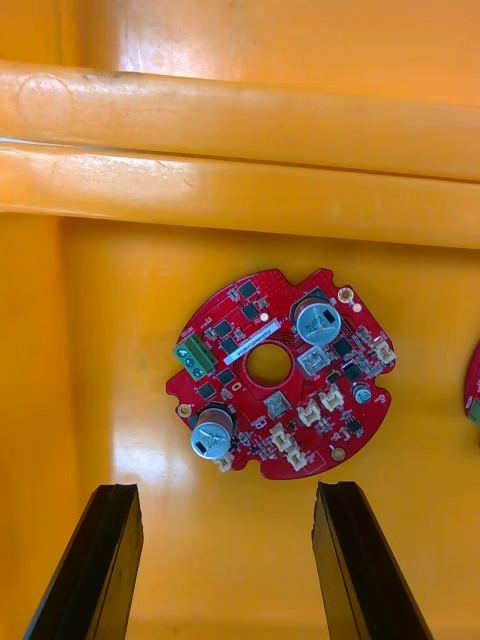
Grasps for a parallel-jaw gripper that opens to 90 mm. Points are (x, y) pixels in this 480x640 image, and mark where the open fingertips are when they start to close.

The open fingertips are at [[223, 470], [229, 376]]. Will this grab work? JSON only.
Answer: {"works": true}

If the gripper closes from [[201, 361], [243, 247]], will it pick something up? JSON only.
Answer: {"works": false, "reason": "misses"}

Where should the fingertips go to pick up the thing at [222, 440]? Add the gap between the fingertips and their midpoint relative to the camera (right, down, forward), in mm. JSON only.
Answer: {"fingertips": [[171, 416], [257, 431]], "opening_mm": 38, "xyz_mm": [-7, 50, 171]}

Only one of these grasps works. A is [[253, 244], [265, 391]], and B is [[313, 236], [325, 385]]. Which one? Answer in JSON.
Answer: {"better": "B", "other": "misses"}

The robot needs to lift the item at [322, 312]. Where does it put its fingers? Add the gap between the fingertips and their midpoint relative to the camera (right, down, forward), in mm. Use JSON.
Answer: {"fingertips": [[271, 335], [358, 293]], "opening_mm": 38, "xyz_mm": [33, 2, 156]}

